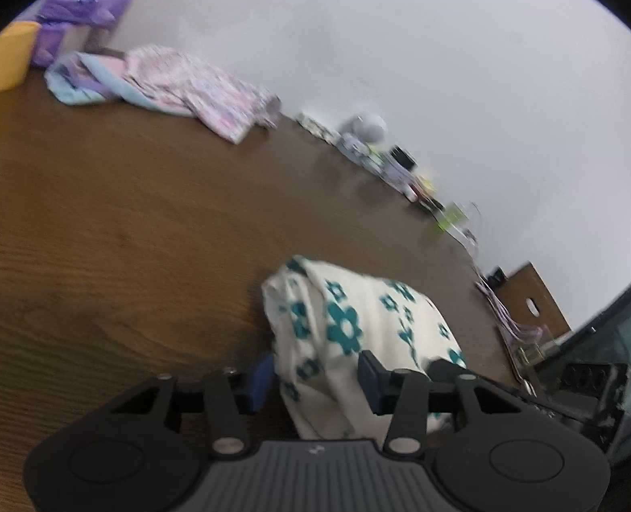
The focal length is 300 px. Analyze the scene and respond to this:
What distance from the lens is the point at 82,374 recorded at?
4.09 inches

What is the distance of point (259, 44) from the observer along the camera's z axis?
50.7 cm

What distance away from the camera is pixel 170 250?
19.3 centimetres

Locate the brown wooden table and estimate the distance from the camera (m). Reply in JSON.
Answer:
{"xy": [137, 238], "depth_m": 0.180}

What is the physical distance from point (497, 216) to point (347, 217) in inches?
41.48

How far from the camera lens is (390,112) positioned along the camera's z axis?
27.99 inches

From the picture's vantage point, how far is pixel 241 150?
0.37 m

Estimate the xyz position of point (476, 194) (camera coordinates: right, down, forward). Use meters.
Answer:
(0.614, -0.251, 1.021)

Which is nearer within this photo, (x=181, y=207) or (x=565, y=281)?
(x=181, y=207)

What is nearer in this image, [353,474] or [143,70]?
[353,474]

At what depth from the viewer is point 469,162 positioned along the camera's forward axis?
0.89m

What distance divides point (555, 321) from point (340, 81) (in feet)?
3.97

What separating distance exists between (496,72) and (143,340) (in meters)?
1.00

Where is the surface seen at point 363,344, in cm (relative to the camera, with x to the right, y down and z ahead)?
(2.6, 4.8, 15.7)

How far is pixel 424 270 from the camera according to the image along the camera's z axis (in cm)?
50.1

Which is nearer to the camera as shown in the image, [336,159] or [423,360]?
[423,360]

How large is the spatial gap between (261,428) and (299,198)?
28.5 cm

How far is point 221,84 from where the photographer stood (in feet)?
1.30
